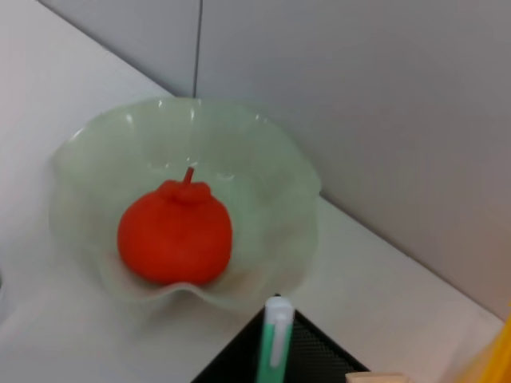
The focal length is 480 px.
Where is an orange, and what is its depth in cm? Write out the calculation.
Location: (176, 235)
Edge pixels: (130, 269), (225, 207)
Size in pixels = sqrt((225 - 130)**2 + (269 - 207)**2) = 113 px
Actual size ~ 8.3 cm
Depth = focal length * actual size / size in pixels = 480 * 8.3 / 113 = 35.3 cm
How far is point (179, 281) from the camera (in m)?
0.345
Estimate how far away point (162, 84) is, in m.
0.551
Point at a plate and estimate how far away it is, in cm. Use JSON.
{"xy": [263, 159], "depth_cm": 44.6}
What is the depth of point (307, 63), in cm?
40.8
